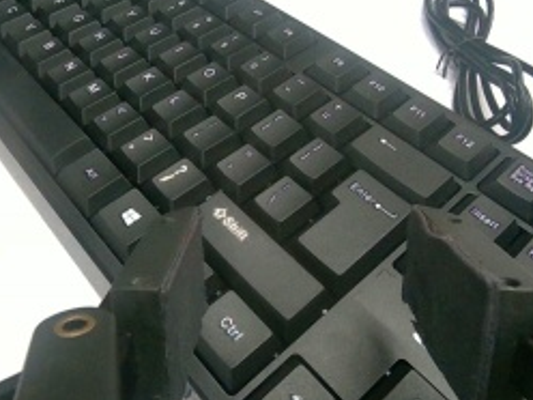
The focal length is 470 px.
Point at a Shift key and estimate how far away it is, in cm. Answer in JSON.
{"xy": [258, 269], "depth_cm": 12.9}
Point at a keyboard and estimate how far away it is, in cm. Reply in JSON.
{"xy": [168, 100], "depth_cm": 17.0}
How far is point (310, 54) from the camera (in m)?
0.19
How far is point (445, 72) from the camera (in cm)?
20.7
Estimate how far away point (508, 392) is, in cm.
7.3
